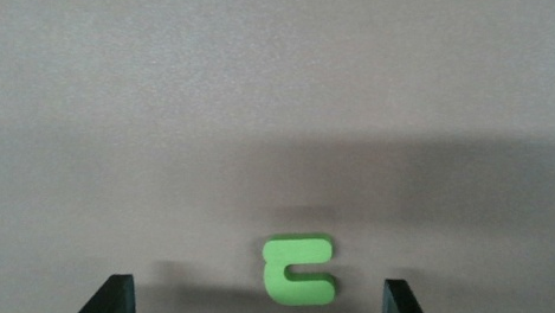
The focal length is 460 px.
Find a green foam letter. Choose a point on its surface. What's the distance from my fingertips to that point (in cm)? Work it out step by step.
Where the fingertips would meet: at (258, 303), depth ≈ 16.4 cm
Green foam letter: at (292, 289), depth ≈ 15.9 cm
Forward = object depth - fingertip depth = 15.9 - 16.4 = -0.5 cm
Right of the fingertips ≈ 1.2 cm
Down from the fingertips ≈ -0.7 cm
Distance = √(forward² + right² + down²) = √((-0.5)² + 1.2² + (-0.7)²) = 1.5 cm
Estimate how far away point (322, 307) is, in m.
0.166
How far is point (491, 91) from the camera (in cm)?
16.0
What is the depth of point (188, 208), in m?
0.169
